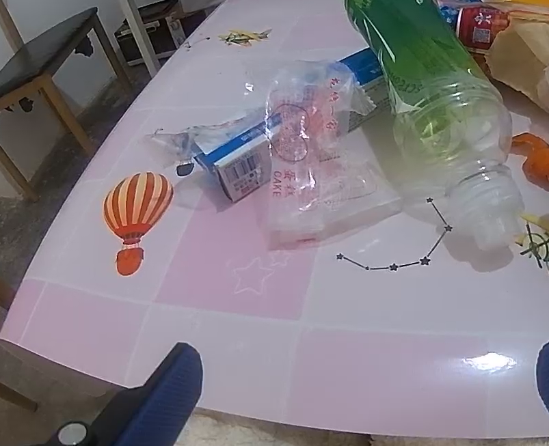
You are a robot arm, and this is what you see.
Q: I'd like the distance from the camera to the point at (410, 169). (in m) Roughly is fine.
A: About 0.26 m
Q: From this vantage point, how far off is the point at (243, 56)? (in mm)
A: About 436 mm
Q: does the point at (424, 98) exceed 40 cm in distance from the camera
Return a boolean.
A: False
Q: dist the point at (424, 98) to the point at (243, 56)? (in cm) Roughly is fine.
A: About 28 cm
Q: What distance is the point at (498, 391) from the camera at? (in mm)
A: About 162 mm
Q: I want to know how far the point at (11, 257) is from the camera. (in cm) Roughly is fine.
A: About 112 cm
